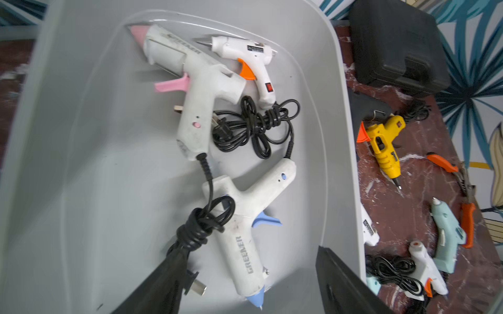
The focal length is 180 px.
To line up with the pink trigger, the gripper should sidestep left.
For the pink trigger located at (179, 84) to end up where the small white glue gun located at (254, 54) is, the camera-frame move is 97 mm right, 71 mm up and 64 mm forward.
